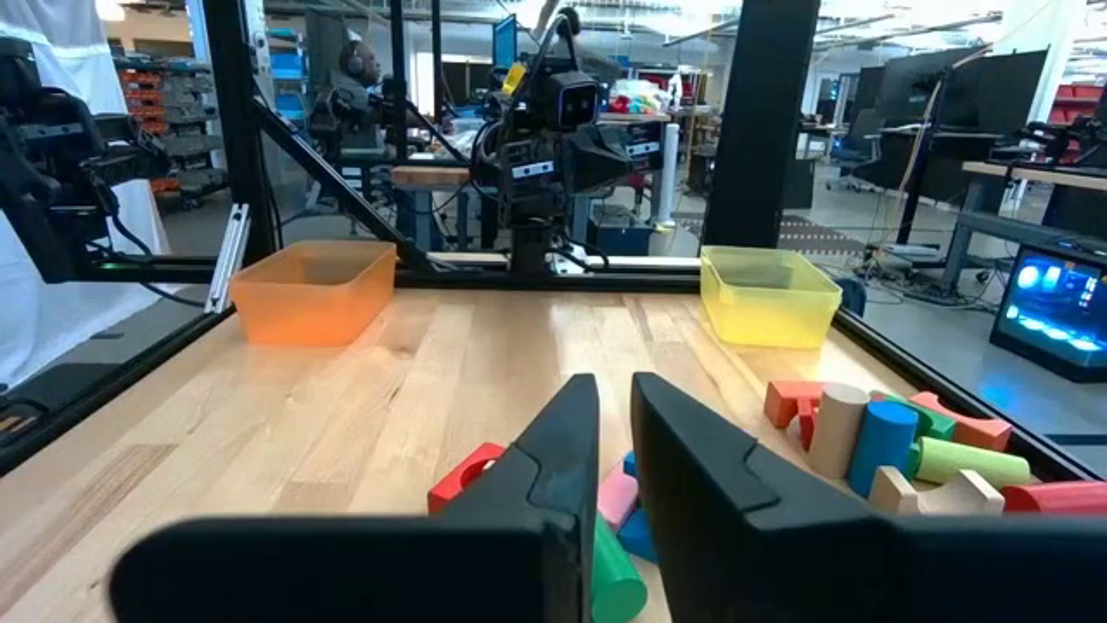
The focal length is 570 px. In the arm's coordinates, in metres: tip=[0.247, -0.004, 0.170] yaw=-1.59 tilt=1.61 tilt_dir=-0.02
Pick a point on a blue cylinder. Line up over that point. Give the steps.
Blue cylinder: pixel (886, 438)
Where the gripper would land: below the picture
Error right in the picture ≈ 0.211 m
Error up in the picture ≈ 0.217 m
Picture right, in the arm's axes = (cos(yaw), sin(yaw)) = (cos(-1.59), sin(-1.59)) = (-0.019, -1.000)
Picture up, in the arm's axes = (-sin(yaw), cos(yaw)) = (1.000, -0.019)
Move = error right × picture right + error up × picture up = 0.211 × (-0.019, -1.000) + 0.217 × (1.000, -0.019) = (0.213, -0.215) m
Target = tip + move = (0.247, -0.004) + (0.213, -0.215) = (0.460, -0.219) m
Length of the move = √(0.213² + (-0.215)²) = 0.303 m
Lined up already (within 0.02 m)? 0.303 ≥ 0.02, so no
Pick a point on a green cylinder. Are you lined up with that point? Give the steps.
Green cylinder: pixel (947, 457)
Where the gripper would land: below the picture
Error right in the picture ≈ 0.265 m
Error up in the picture ≈ 0.230 m
Picture right, in the arm's axes = (cos(yaw), sin(yaw)) = (cos(-1.59), sin(-1.59)) = (-0.019, -1.000)
Picture up, in the arm's axes = (-sin(yaw), cos(yaw)) = (1.000, -0.019)
Move = error right × picture right + error up × picture up = 0.265 × (-0.019, -1.000) + 0.230 × (1.000, -0.019) = (0.225, -0.269) m
Target = tip + move = (0.247, -0.004) + (0.225, -0.269) = (0.472, -0.273) m
Length of the move = √(0.225² + (-0.269)²) = 0.351 m
Lined up (within 0.02 m)? 0.351 ≥ 0.02, so no
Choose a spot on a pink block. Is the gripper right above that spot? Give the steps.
Pink block: pixel (620, 485)
Where the gripper would land: below the picture
Error right in the picture ≈ 0.043 m
Error up in the picture ≈ 0.211 m
Picture right, in the arm's axes = (cos(yaw), sin(yaw)) = (cos(-1.59), sin(-1.59)) = (-0.019, -1.000)
Picture up, in the arm's axes = (-sin(yaw), cos(yaw)) = (1.000, -0.019)
Move = error right × picture right + error up × picture up = 0.043 × (-0.019, -1.000) + 0.211 × (1.000, -0.019) = (0.210, -0.047) m
Target = tip + move = (0.247, -0.004) + (0.210, -0.047) = (0.457, -0.051) m
Length of the move = √(0.210² + (-0.047)²) = 0.215 m
Lined up (within 0.02 m)? 0.215 ≥ 0.02, so no
